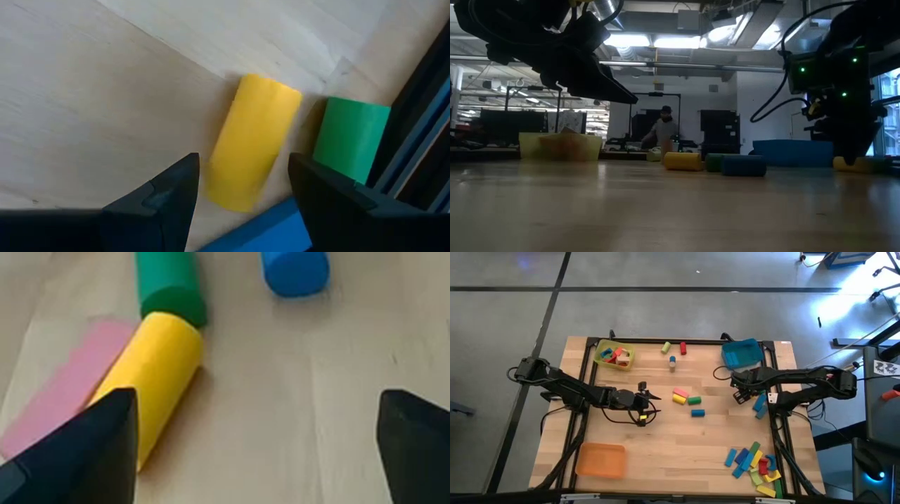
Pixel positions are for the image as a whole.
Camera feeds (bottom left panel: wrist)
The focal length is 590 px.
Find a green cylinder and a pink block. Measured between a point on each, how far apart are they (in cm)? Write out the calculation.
Green cylinder: pixel (169, 260), depth ≈ 27.2 cm
Pink block: pixel (66, 394), depth ≈ 24.8 cm
Gap across the image ≈ 7.3 cm
Depth gap = 27.2 - 24.8 = 2.4 cm
Distance = sqrt(gap across the image^2 + depth gap^2) = sqrt(7.3^2 + 2.4^2) = 7.7 cm
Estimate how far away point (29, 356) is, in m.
0.292
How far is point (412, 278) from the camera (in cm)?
26.9
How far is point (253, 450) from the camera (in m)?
0.228
